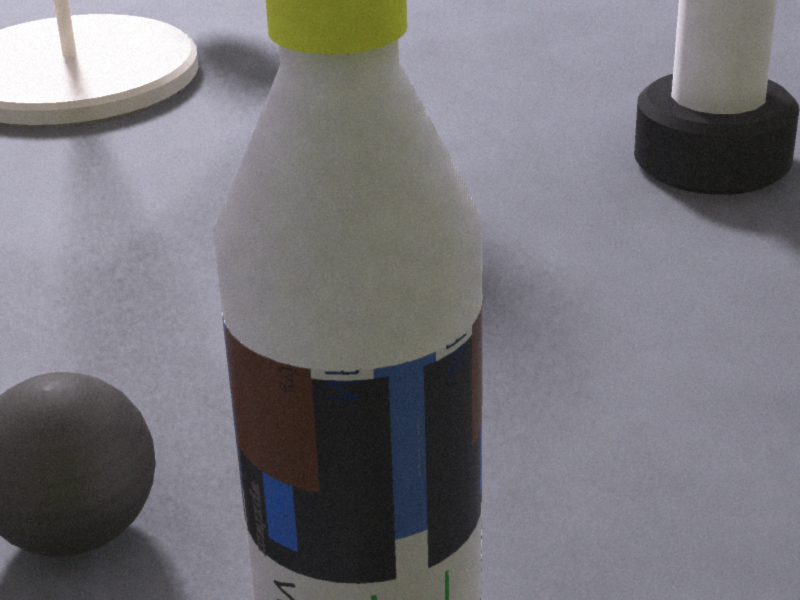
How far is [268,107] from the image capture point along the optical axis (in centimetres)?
30.2

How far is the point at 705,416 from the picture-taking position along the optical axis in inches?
19.22

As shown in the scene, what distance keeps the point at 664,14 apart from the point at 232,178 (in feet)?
1.059

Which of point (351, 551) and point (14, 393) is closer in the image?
point (351, 551)

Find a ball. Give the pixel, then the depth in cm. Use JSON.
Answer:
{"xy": [71, 463], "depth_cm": 40.2}

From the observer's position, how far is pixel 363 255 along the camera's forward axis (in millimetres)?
295

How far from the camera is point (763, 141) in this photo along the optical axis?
24.40 inches

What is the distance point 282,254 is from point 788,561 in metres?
0.211

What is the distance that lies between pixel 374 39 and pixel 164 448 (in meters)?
0.235

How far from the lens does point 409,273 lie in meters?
0.298

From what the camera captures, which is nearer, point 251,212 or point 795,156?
point 251,212

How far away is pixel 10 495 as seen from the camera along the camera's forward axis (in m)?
0.403

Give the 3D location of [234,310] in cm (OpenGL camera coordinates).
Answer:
(-3.8, -0.2, -31.4)

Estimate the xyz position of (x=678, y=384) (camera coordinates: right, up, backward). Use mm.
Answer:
(102, -31, -506)

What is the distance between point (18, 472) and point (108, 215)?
25.1 centimetres

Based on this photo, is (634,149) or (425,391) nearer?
(425,391)

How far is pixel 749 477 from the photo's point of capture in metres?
0.458

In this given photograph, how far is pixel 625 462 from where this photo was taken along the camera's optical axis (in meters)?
0.467
